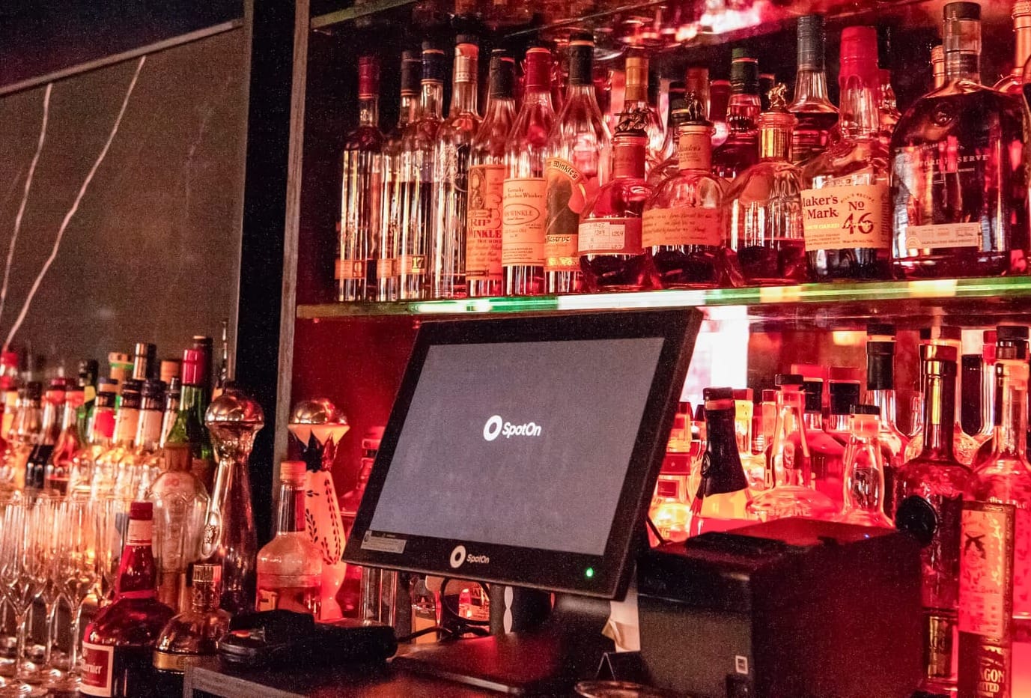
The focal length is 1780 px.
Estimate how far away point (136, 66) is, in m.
2.731
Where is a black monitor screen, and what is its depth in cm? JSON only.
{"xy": [519, 442], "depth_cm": 163.7}
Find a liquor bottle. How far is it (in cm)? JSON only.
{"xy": [938, 505], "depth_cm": 167.9}
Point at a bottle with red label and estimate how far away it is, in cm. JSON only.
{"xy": [573, 168], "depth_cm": 188.3}
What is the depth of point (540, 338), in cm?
168.7
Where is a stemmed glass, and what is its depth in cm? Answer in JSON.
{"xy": [75, 567], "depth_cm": 218.6}
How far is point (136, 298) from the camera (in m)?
2.686
